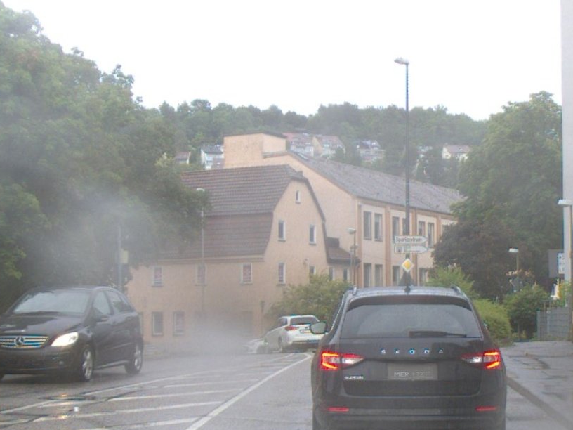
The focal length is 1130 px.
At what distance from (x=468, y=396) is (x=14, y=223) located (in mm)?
19560

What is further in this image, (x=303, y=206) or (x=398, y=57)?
(x=303, y=206)

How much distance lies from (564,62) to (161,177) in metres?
17.1

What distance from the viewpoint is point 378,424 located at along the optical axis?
9.19m

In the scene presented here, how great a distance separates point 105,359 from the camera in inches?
777

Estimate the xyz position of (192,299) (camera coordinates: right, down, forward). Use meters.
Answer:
(-6.28, 5.41, 75.99)

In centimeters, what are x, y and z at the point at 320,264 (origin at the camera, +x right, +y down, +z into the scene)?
(238, 327, 7896)

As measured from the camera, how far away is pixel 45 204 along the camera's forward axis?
2939 centimetres

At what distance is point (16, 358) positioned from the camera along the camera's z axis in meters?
18.6

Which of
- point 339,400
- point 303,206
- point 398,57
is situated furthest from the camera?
point 303,206

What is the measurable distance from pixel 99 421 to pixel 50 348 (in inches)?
251

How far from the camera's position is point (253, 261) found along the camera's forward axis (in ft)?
242

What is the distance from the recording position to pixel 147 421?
12642 mm

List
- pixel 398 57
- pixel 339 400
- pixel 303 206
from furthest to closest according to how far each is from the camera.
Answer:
pixel 303 206 > pixel 398 57 > pixel 339 400

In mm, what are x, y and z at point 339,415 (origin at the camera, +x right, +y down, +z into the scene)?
(435, 1568, 9255)

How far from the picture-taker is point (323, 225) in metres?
79.4

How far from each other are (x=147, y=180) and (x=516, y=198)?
3424cm

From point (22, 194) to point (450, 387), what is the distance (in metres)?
18.8

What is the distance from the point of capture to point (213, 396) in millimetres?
15768

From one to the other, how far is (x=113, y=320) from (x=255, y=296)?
2093 inches

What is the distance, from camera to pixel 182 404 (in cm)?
1448
